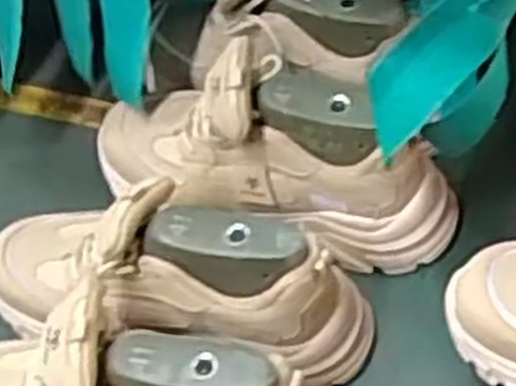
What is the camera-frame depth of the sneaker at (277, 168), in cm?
75.3
